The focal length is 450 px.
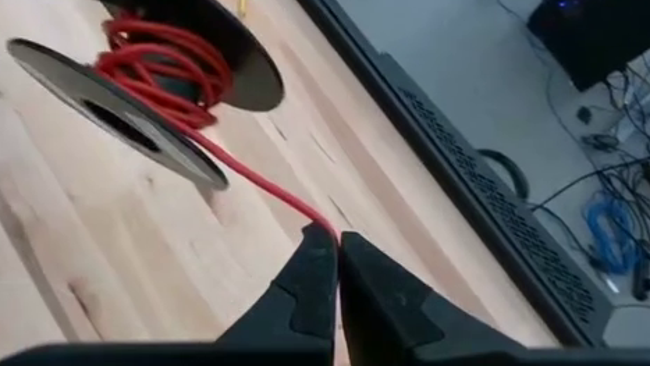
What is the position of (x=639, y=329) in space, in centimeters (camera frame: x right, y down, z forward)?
(110.2, 51.3, 166.4)

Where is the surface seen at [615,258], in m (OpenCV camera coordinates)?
(1.093, 0.282, 1.773)

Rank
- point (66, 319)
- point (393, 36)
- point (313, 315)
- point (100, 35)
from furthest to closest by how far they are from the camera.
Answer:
point (393, 36) → point (100, 35) → point (66, 319) → point (313, 315)

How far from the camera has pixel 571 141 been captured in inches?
79.32

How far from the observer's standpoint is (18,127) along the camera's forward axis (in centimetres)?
31.9

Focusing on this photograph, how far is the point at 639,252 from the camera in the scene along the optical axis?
1.854 m

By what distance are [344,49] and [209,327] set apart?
0.323 meters

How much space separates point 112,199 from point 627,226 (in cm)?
209.2

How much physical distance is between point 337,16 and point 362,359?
1.533ft

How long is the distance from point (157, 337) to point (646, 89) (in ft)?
9.060

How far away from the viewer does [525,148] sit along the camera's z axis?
1859 millimetres

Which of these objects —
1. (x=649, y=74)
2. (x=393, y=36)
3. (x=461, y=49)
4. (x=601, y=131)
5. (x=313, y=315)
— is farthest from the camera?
(x=649, y=74)

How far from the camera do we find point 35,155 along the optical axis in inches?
12.44

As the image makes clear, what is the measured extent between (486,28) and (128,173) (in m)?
2.121

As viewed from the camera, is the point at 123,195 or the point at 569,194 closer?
the point at 123,195

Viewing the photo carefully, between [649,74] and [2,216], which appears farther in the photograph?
[649,74]

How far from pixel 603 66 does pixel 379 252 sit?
247.2 centimetres

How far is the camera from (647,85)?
7.793ft

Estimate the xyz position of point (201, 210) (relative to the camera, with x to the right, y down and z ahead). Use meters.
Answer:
(-0.100, 0.022, 0.356)

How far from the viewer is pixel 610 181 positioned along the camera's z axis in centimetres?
199.8

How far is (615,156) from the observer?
210.6 cm

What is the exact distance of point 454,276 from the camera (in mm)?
440

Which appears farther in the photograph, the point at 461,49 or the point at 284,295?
the point at 461,49
